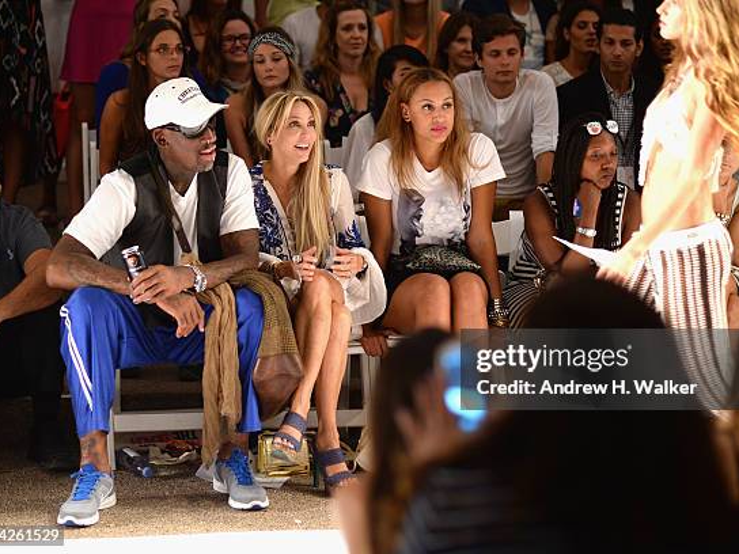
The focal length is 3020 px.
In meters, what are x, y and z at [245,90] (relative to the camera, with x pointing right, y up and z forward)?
(-0.46, 0.70, 11.28)

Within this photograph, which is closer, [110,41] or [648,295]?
[648,295]

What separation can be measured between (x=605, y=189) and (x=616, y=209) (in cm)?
20

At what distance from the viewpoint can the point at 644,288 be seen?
6.99 meters

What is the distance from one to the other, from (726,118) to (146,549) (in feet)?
6.78

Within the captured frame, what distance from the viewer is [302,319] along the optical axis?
30.1ft

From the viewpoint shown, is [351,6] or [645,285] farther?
[351,6]

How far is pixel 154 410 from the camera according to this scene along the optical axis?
10.2m

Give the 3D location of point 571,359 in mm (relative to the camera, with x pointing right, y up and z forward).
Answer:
(216, -88, 3241)

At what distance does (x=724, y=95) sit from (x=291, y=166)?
10.6ft

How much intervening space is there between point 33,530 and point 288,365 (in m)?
1.00

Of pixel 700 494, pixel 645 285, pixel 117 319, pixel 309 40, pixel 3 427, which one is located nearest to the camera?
pixel 700 494

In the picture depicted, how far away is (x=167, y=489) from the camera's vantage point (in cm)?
913

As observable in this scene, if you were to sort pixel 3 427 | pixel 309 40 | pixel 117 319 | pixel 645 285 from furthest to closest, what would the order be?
pixel 309 40 > pixel 3 427 > pixel 117 319 > pixel 645 285

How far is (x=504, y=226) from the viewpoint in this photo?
418 inches

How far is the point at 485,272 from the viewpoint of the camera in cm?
994

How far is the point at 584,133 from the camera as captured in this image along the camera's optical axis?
9.65m

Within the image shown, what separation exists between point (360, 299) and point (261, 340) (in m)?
0.77

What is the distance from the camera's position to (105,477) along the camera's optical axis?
859cm

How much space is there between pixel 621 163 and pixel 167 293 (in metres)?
3.18

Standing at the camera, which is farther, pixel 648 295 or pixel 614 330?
pixel 648 295

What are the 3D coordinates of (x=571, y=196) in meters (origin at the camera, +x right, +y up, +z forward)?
(0.64, 0.26, 9.65)

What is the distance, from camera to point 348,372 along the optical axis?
10.5m
